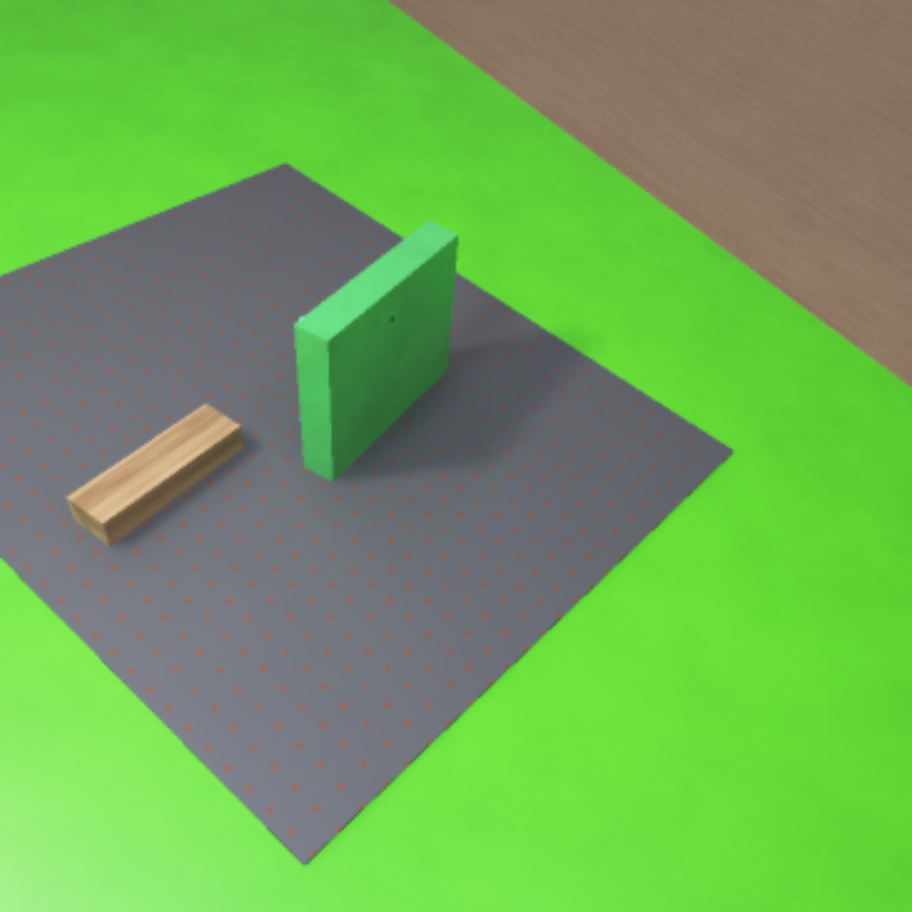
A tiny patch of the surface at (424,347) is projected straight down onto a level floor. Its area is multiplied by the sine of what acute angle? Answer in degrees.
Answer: 0
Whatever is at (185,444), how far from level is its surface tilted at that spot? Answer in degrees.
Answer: 1
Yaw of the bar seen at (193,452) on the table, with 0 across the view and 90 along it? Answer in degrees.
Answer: 53
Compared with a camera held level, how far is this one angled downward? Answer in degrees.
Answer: 47
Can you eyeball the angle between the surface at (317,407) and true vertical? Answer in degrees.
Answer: 0
